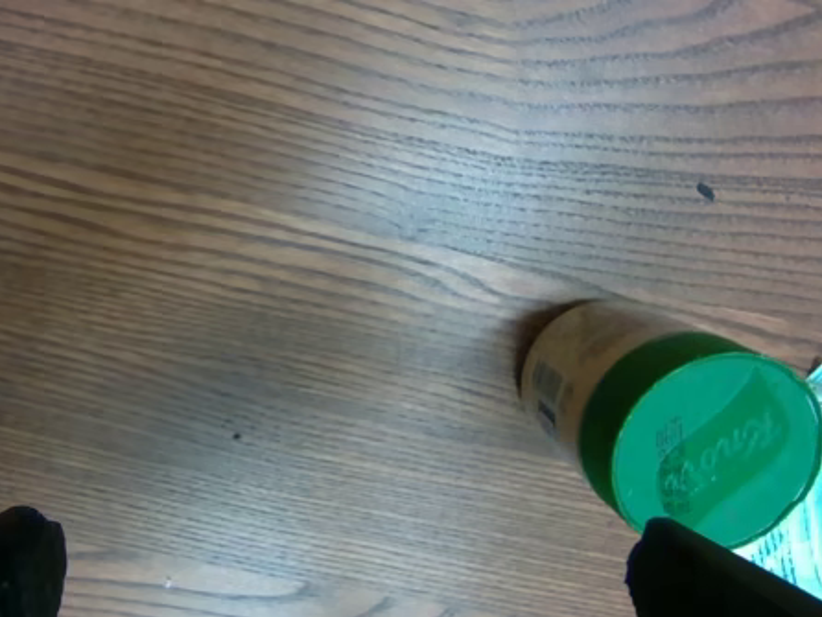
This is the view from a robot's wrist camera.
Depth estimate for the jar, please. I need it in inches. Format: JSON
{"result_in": 7}
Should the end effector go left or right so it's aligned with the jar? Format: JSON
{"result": "right"}
